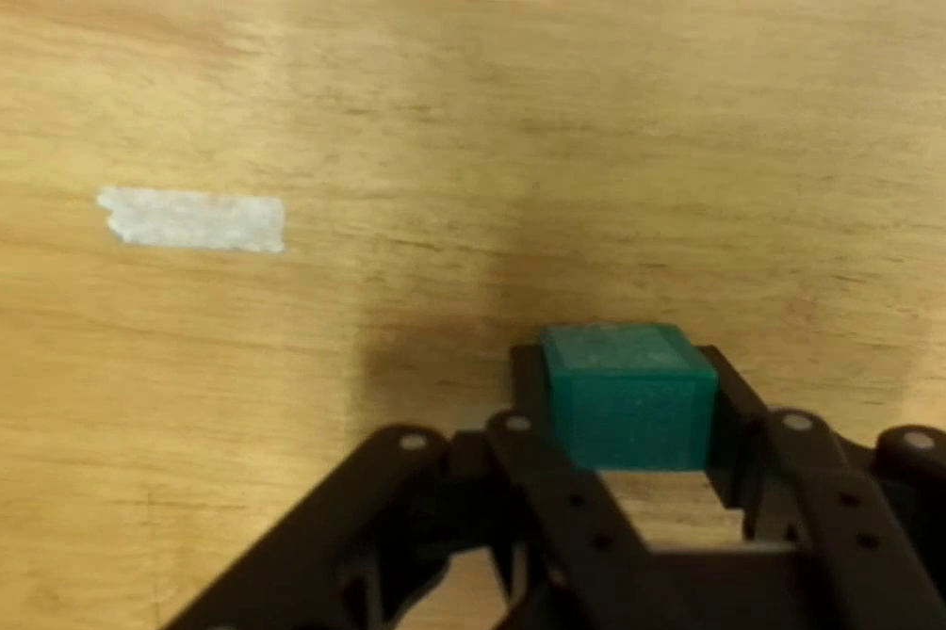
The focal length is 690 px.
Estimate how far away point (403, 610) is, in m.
0.113
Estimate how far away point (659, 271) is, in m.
0.170
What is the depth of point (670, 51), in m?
0.153
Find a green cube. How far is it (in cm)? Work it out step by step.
Position in the image: (631, 415)
Edges: (547, 397), (715, 397)
Apparent size = 715 - 547 = 168 px
Real size ~ 3.5 cm
Distance from the camera = focal length * real size / apparent size = 690 * 3.5 / 168 = 14.4 cm
